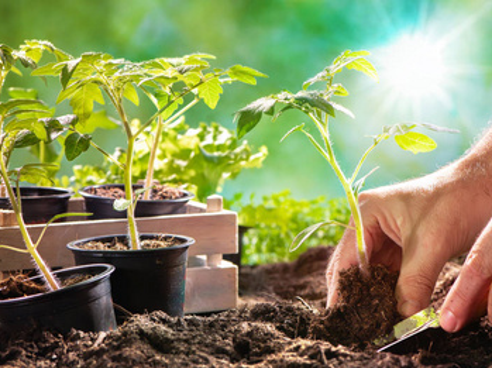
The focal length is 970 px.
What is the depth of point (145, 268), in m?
0.819
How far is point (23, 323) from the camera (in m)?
0.714
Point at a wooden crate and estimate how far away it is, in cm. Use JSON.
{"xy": [54, 250], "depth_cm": 93.6}
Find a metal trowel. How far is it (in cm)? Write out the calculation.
Pixel: (409, 329)
Opposite edges: (377, 350), (437, 312)
Apparent size = sqrt((437 - 377)**2 + (350 - 312)**2) = 71 px
Physical size ~ 5.3 cm
Depth = focal length * physical size / apparent size = 970 * 5.3 / 71 = 72.4 cm
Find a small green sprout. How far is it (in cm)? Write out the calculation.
Pixel: (320, 121)
Opposite edges: (284, 90), (365, 260)
Apparent size = sqrt((365 - 284)**2 + (260 - 90)**2) = 188 px
Physical size ~ 14.1 cm
Depth = focal length * physical size / apparent size = 970 * 14.1 / 188 = 72.8 cm
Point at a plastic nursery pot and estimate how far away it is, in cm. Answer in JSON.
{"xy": [62, 303], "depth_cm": 72.1}
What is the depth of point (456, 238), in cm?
77.7
